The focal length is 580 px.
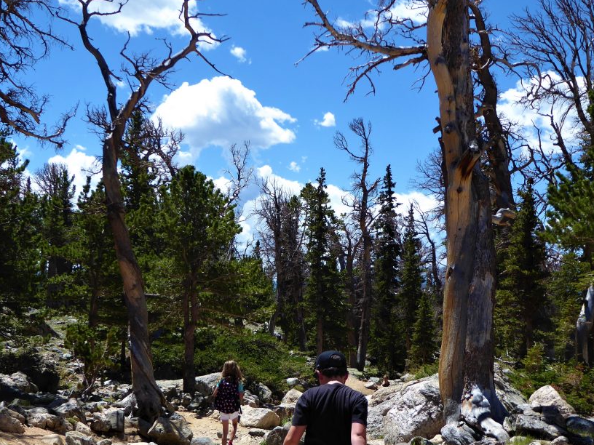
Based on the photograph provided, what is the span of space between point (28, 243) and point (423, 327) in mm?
18860

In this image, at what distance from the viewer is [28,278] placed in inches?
697

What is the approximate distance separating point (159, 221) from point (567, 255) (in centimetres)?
1366

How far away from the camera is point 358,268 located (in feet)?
127

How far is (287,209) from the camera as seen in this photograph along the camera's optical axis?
39830mm

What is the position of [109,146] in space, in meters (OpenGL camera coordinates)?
(-4.21, 1.71, -12.94)

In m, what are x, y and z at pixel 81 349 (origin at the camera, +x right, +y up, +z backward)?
(-5.03, -2.96, -13.46)

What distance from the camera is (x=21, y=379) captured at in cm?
1439

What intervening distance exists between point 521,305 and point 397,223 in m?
14.5

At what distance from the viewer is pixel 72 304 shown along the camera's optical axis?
87.5ft

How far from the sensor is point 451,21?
32.4 feet

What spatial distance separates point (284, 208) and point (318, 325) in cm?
1083

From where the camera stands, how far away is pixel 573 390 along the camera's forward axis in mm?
12161

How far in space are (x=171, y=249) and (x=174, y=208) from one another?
4.73 ft

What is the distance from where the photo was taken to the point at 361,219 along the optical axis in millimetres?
33290

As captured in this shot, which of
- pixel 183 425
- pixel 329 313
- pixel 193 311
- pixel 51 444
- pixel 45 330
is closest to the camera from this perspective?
pixel 51 444

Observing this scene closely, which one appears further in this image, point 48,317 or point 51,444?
point 48,317

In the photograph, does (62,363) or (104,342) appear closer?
(104,342)

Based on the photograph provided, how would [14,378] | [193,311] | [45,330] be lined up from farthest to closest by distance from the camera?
[45,330] → [193,311] → [14,378]

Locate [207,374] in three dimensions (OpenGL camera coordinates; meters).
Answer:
(-3.48, -5.86, -22.43)

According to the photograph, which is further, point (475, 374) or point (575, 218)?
point (575, 218)

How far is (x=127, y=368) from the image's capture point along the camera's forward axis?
2294 centimetres

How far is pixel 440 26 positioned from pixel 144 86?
714 cm
